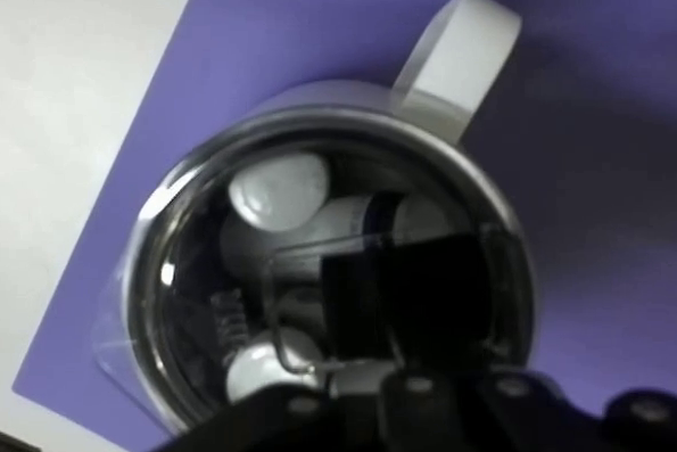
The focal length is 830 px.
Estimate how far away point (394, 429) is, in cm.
11.0
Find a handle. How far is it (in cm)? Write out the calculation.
Position in the image: (470, 38)
Edge pixels: (418, 126), (491, 0)
Apparent size = √((491 - 418)² + (126 - 0)²) = 146 px
Actual size ≈ 3.1 cm
Depth = focal length · actual size / apparent size = 830 · 3.1 / 146 = 17.6 cm
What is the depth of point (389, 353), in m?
0.153
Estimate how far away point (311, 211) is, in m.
0.172
